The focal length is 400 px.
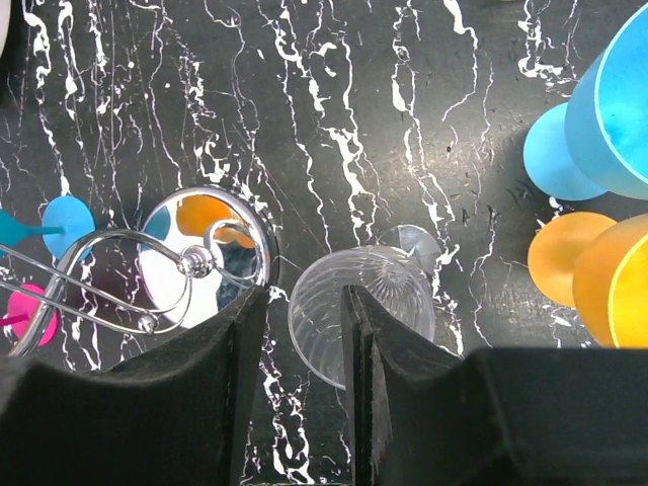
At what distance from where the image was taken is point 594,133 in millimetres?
159

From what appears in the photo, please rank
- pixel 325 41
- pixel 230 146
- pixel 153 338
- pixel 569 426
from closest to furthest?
pixel 569 426
pixel 325 41
pixel 230 146
pixel 153 338

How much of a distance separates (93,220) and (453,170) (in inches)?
14.55

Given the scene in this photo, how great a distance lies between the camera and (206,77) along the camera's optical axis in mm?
375

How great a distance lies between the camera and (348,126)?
34.3 cm

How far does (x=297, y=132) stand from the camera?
356 mm

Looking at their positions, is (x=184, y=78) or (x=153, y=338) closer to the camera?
(x=184, y=78)

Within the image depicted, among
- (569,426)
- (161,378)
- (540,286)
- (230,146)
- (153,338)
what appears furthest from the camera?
(153,338)

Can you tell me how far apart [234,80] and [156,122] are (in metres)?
0.093

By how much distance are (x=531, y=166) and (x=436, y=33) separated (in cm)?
12.9

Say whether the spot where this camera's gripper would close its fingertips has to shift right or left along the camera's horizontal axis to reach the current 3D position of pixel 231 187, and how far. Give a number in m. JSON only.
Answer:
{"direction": "left", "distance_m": 0.081}

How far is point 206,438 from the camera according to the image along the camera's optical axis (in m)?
0.071

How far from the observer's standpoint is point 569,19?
29.1 centimetres

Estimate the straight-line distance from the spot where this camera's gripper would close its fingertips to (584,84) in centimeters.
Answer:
15.0

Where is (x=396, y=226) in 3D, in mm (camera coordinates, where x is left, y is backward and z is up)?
(-61, -340, 18)

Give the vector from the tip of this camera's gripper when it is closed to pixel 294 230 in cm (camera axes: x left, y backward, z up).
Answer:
(2.0, -21.6, 3.2)

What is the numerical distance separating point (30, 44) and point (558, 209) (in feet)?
1.802

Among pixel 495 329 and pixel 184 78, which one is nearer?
pixel 495 329

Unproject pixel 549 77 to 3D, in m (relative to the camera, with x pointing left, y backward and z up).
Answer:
(-0.170, -0.298, 0.128)

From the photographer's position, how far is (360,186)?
0.345 m

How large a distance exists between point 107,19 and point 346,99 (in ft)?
0.876

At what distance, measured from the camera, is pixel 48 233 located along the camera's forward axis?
413 millimetres

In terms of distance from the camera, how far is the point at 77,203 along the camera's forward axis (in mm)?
428

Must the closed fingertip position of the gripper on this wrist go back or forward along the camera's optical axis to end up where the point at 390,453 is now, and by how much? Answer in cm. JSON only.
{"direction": "back", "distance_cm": 8.1}

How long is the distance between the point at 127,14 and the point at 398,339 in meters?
0.449

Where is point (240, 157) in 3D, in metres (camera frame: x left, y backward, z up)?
(0.079, -0.373, 0.084)

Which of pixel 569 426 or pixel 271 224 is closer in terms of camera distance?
pixel 569 426
